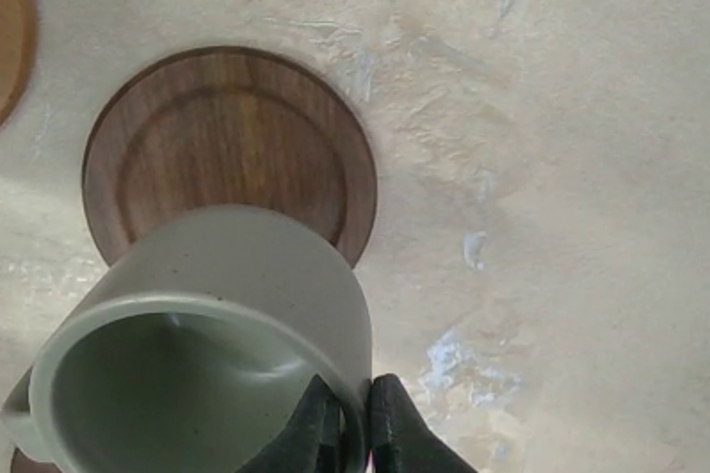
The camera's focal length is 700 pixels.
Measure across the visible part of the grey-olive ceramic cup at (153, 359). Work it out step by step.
True size ~ 6.3 cm
Edge pixels: (36, 359), (371, 359)
Size in the image = 371 - 36 = 335 px
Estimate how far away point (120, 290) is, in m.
0.124
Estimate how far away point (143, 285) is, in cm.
12.3
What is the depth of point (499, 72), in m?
0.216
